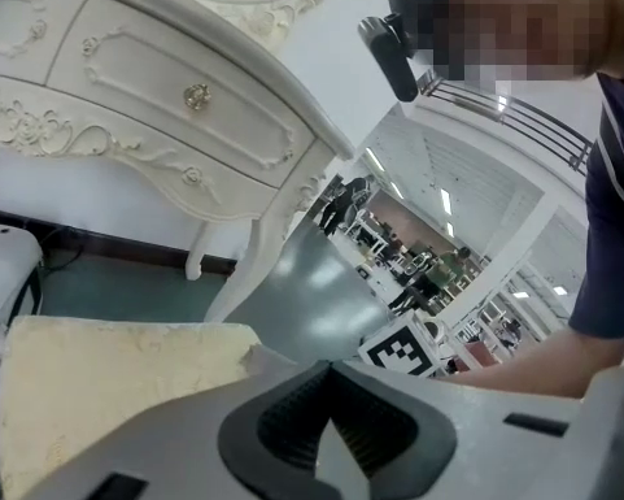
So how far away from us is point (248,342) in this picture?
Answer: 28.6 centimeters.
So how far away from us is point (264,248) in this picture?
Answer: 42.7 centimeters.
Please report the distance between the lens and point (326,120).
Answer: 28.9 centimeters.
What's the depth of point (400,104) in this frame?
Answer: 243.5 centimeters.
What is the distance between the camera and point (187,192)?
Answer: 26.2 centimeters.
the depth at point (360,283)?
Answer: 239.6 centimeters.
